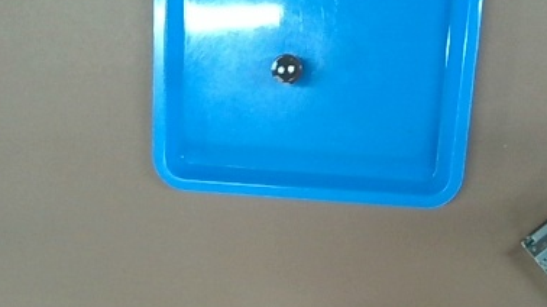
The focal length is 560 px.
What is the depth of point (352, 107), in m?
0.616
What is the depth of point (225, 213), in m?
0.642
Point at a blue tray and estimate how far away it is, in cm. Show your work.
Location: (359, 116)
Endpoints: (153, 59), (474, 81)
Size in pixels = sqrt((474 - 153)^2 + (81 - 59)^2) = 322 px
Actual size: about 33.4 cm
Depth = focal length * actual size / size in pixels = 560 * 33.4 / 322 = 58.1 cm
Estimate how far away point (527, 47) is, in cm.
60.0
